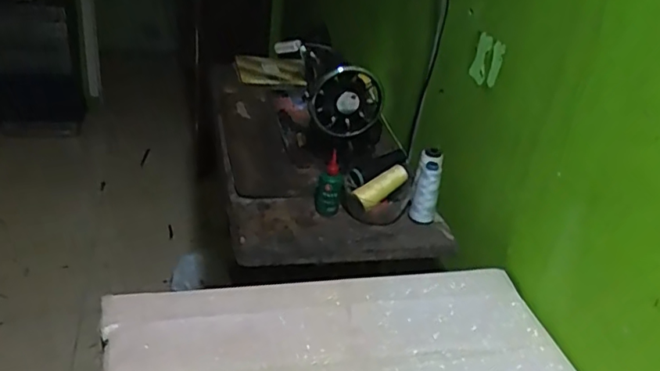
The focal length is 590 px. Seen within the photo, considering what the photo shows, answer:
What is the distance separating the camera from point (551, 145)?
2.942ft

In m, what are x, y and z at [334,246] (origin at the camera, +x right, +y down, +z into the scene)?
(0.007, 0.104, 1.006)

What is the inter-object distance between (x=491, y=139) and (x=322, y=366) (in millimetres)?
539

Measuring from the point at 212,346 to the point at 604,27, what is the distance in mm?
662

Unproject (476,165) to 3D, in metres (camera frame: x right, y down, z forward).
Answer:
(0.277, -0.038, 1.112)

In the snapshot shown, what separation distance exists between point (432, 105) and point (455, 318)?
0.528m

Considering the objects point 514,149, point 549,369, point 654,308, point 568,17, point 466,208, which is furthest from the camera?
point 466,208

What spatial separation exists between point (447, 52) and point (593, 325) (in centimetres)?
61.0

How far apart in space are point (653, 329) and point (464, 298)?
0.273 metres

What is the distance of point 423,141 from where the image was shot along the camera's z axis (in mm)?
1264

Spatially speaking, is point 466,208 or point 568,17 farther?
point 466,208

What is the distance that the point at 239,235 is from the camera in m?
0.988

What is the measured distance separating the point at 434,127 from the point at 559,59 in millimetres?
383

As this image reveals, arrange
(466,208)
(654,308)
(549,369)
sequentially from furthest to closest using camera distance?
(466,208) > (549,369) > (654,308)

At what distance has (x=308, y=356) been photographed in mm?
776

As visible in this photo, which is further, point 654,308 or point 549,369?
point 549,369

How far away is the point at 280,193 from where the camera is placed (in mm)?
1125

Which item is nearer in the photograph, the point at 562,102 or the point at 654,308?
the point at 654,308

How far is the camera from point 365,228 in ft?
3.515

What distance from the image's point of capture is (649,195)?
2.328 ft

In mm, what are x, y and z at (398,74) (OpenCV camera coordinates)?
(163, -264, 1403)

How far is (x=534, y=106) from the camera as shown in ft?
3.096

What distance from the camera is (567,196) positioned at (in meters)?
0.862
